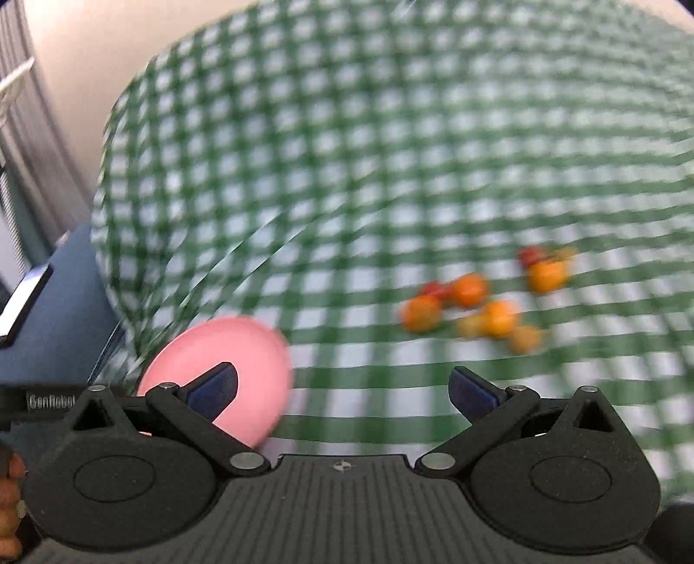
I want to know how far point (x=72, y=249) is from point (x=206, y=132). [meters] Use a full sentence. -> The estimated distance from point (x=206, y=132) to point (x=72, y=249) is 0.327 m.
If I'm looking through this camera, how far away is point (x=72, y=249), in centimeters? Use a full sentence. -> The z-distance from the camera to point (x=72, y=249) is 39.7 cm.
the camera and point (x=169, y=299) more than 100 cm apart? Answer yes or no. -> No.
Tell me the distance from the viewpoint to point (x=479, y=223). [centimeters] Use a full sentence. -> In this image, the depth of point (x=479, y=223) is roughly 43.0 cm.
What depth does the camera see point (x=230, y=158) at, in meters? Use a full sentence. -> The distance from the camera to point (x=230, y=158) is 0.540 m.
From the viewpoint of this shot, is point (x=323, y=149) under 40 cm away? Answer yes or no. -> No.
